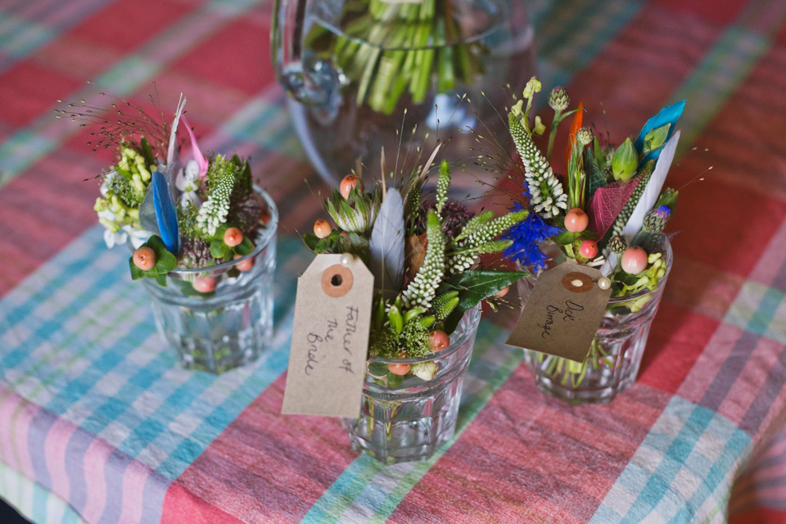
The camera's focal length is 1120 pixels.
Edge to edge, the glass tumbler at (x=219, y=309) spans 7.2cm.
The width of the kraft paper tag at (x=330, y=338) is 3.8cm.
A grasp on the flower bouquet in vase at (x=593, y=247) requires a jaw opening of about 8.7cm.
